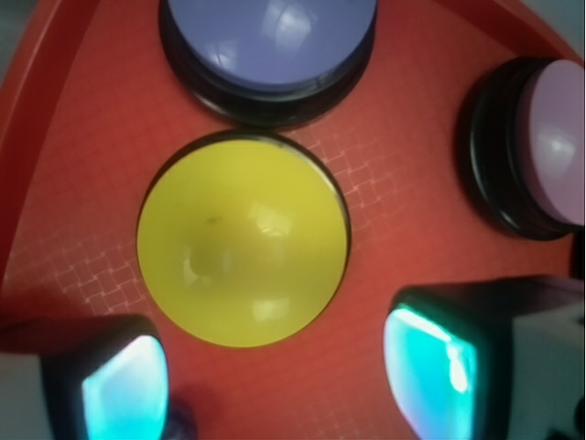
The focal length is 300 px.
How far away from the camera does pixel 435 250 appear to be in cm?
13.8

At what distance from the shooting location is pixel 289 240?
0.096 m

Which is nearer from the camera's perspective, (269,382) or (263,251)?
(263,251)

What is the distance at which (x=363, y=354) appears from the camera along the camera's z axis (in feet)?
0.461

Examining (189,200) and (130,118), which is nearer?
(189,200)

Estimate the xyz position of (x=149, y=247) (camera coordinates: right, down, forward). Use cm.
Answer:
(-4.1, 0.8, 9.6)

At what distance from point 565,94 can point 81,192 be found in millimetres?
200

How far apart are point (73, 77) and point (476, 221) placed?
0.626 ft

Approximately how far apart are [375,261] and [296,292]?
0.054 meters

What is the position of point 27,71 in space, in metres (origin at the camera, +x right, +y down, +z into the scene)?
(-0.097, -0.059, 0.105)

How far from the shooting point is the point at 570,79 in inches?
4.06

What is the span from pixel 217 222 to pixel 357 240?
0.226 feet

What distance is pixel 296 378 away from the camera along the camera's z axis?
0.459 feet

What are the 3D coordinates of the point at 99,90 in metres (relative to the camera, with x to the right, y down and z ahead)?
(-0.075, -0.056, 0.122)

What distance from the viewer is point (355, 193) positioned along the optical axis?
13.3 cm

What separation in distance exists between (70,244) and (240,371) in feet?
0.310

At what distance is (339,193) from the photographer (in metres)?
0.113

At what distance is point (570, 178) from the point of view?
105mm

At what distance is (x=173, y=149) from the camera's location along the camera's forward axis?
4.98 inches

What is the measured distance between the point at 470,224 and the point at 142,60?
0.163 m

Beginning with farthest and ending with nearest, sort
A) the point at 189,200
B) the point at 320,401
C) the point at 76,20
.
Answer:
the point at 320,401, the point at 76,20, the point at 189,200

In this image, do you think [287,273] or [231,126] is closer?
[287,273]

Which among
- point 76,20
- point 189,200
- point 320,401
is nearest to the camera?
point 189,200
